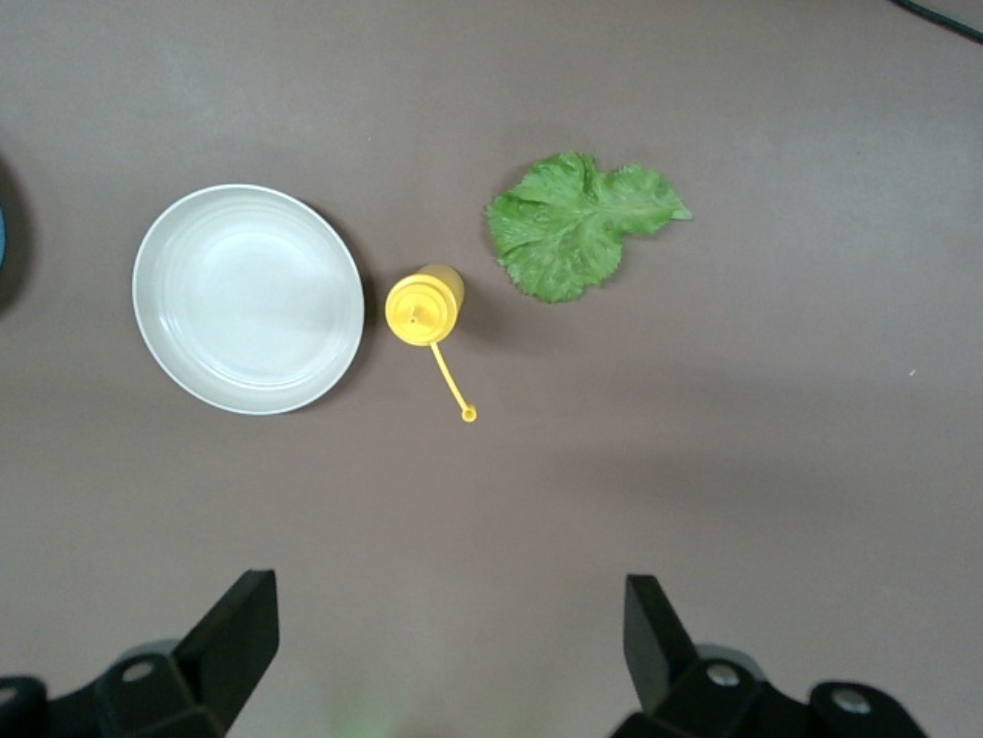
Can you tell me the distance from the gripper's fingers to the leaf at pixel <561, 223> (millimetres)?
396mm
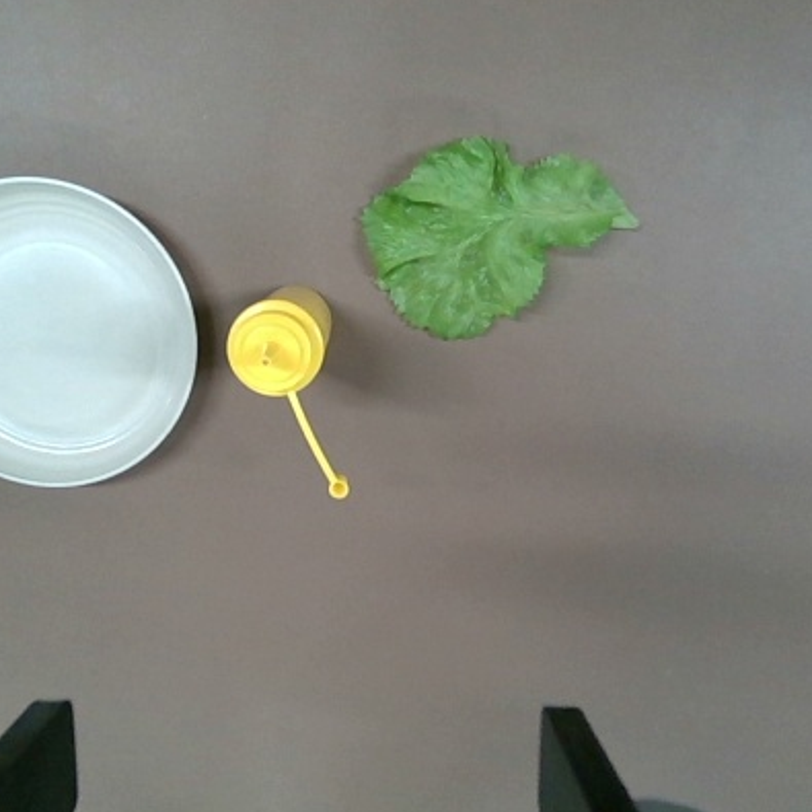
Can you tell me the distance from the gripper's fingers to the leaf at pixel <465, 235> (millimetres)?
396mm
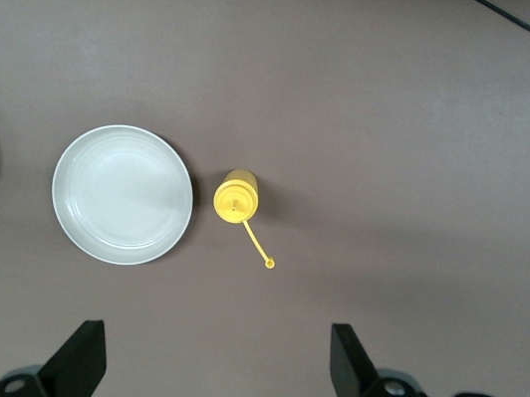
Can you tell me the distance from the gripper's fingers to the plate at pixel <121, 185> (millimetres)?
427mm
